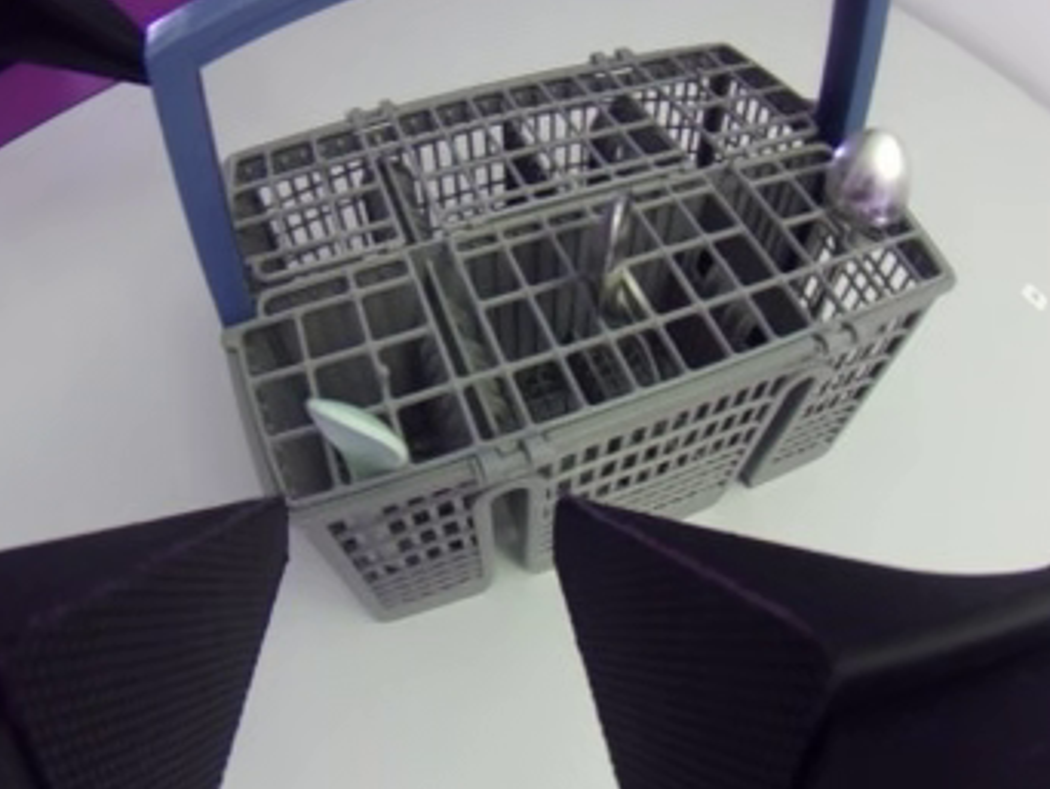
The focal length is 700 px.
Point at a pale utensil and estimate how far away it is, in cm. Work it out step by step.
Location: (351, 437)
Edge pixels: (332, 400), (389, 472)
Apparent size = √((389 - 332)² + (472 - 400)²) = 92 px
Physical size ≈ 2.2 cm
Distance from the camera = focal length × physical size / apparent size = 700 × 2.2 / 92 = 16.7 cm
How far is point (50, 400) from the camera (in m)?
0.339
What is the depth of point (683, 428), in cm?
19.1
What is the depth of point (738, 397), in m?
0.188
